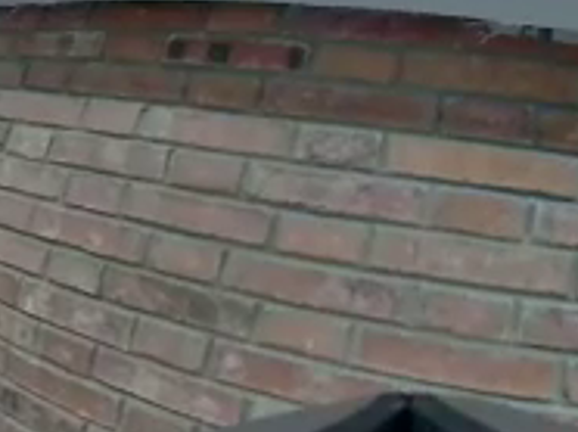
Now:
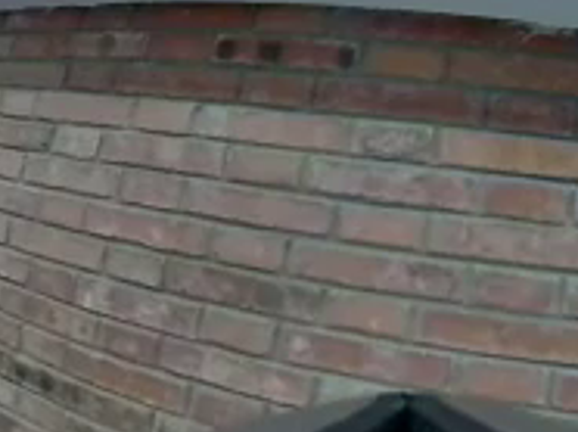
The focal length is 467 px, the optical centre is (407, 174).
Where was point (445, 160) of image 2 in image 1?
[393, 168]
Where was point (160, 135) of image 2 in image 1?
[106, 136]
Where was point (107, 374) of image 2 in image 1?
[43, 382]
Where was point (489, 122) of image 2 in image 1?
[442, 128]
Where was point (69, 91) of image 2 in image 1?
[27, 90]
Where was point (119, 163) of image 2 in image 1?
[66, 164]
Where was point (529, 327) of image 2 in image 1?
[479, 355]
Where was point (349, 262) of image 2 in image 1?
[285, 275]
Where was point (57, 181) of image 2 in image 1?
[9, 181]
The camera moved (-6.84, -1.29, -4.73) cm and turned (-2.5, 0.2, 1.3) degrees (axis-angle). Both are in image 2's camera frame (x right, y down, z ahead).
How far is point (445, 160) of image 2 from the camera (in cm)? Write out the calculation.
Match in image 1: (393, 168)
Lens distortion: small
With the camera's turn undone = (393, 168) rotated by (2.5, -0.2, -1.3) degrees = (391, 148)
Parallax in x = 391 - 445 = -54 px
Pixels from centre = 391 - 407 = -16 px
Depth = (focal length * move right - pixels from centre * move ahead) / parallax = (467 * (-6.84) - (-16) * (-4.73)) / (-54) = (-3194.28 - 75.68) / (-54) = -3269.96 / (-54) = 60.6 cm
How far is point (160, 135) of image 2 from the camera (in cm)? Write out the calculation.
Match in image 1: (106, 136)
Lens distortion: too large to triangulate
Depth by eye ≈ 66.2 cm
